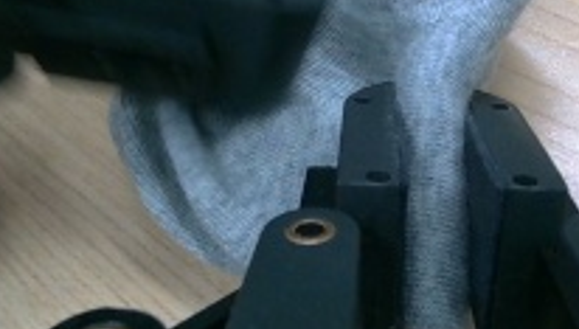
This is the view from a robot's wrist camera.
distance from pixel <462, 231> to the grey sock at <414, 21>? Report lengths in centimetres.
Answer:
The distance is about 3.1 cm.
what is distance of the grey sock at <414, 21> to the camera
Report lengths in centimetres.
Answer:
Roughly 8.5 cm.
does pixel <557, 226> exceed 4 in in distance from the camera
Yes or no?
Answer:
No.
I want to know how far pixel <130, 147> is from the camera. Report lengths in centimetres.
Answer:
Roughly 10.6 cm.
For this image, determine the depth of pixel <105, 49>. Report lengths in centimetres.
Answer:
Roughly 8.4 cm from the viewpoint.
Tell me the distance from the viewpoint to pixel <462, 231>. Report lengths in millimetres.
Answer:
Maybe 82 mm.
